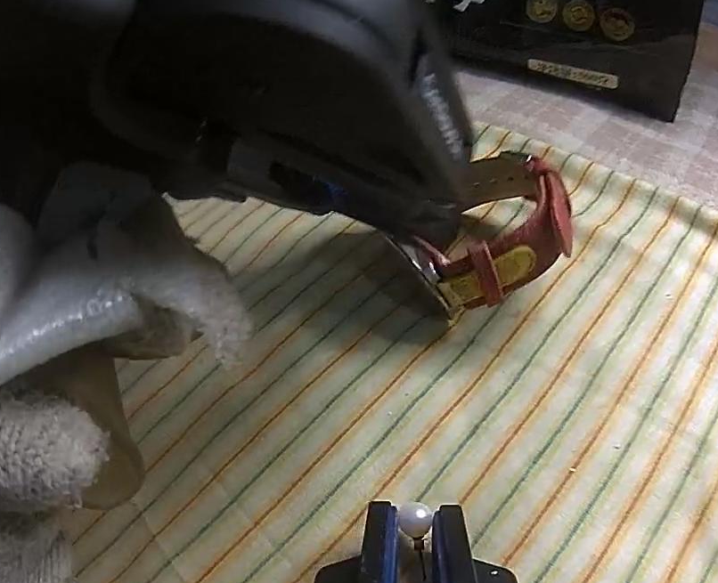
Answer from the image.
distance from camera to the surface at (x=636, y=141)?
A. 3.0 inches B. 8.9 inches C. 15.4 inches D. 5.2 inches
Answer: B. 8.9 inches
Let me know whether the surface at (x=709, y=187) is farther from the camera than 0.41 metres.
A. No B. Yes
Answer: A. No
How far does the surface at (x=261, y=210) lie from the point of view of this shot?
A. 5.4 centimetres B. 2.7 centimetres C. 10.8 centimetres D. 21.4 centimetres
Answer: D. 21.4 centimetres
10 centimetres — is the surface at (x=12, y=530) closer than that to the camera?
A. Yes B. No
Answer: A. Yes
